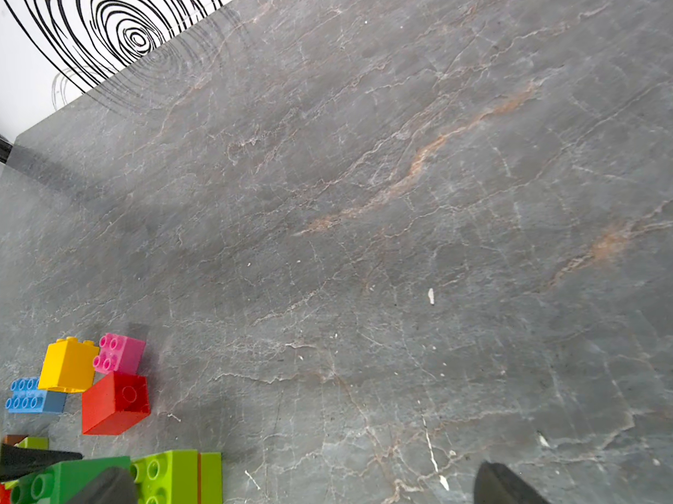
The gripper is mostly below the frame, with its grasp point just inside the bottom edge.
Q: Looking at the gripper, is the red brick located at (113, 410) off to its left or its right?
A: Left
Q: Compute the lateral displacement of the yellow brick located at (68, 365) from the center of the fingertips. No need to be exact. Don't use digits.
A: Left two hundred fourteen millimetres
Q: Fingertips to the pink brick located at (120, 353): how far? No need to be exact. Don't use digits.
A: Two hundred sixty-three millimetres
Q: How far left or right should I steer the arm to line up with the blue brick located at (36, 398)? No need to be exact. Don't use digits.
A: Left two hundred fifty-three millimetres
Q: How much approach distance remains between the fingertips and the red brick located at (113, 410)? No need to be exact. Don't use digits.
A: One hundred thirty-six millimetres
